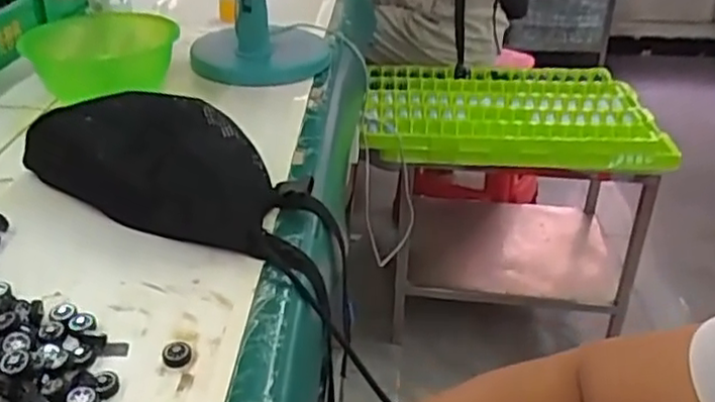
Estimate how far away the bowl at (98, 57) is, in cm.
90.5
